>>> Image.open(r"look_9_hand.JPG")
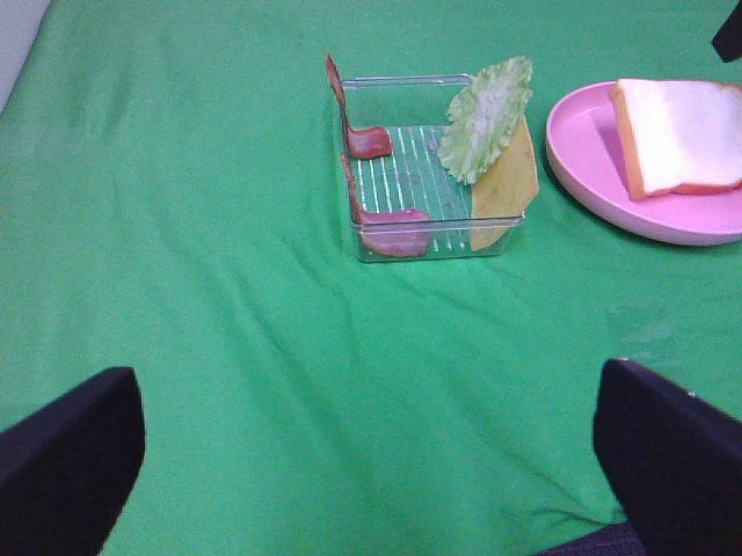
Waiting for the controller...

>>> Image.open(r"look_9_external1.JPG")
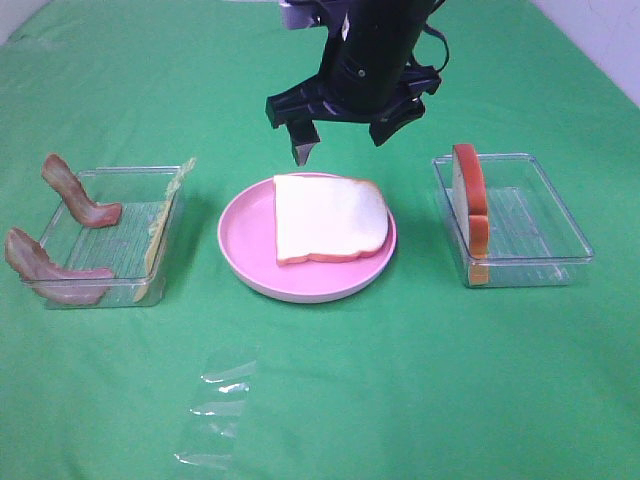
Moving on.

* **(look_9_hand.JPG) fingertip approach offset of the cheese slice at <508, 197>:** 33 centimeters
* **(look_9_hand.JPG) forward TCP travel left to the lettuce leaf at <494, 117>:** 40 centimeters
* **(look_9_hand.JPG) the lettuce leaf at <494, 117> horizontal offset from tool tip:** 11 centimeters right
